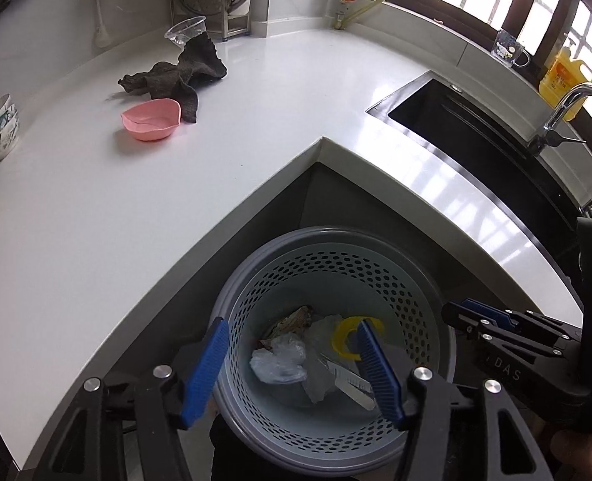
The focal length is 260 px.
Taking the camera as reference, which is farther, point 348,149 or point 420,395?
point 348,149

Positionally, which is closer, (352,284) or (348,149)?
(348,149)

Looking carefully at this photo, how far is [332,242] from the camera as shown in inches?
11.42

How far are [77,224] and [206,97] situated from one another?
218mm

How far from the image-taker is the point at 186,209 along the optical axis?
19.1cm

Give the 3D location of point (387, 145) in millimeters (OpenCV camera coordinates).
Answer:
(104, -109, 265)

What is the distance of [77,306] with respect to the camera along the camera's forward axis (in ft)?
0.451

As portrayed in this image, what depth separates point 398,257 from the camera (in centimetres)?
28.1

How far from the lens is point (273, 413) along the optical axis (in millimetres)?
287

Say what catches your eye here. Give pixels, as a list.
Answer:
- crumpled plastic bag (279, 360)

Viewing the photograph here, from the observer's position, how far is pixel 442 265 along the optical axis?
280 mm

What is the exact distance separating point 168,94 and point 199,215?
0.713ft

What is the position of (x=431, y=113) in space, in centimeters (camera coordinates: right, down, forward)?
(34.6, -33.3, 53.1)

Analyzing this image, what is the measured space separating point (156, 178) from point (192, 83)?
0.188 m

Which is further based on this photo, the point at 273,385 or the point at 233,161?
the point at 273,385

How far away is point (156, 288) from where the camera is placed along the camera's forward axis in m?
0.162

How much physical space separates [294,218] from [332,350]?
0.823 ft

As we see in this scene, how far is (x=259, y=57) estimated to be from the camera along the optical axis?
366 mm
